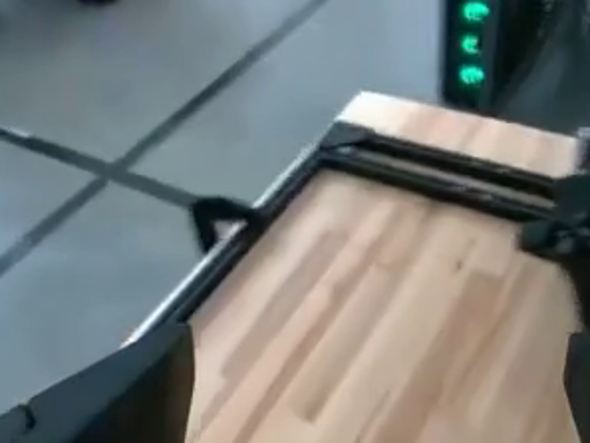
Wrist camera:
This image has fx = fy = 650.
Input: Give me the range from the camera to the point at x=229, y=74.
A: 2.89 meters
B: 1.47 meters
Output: A
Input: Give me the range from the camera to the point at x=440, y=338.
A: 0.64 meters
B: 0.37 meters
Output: A
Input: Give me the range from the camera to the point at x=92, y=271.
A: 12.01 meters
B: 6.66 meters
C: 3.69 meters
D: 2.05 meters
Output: D
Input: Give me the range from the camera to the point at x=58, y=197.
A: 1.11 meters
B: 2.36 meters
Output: B
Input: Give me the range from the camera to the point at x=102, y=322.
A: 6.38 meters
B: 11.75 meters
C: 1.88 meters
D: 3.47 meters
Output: C
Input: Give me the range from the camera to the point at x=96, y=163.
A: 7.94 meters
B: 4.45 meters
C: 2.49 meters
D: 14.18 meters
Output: C
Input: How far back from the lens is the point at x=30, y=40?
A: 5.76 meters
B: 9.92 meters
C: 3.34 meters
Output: C
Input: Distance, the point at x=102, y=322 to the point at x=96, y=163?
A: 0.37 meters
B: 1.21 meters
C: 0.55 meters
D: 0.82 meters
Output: D
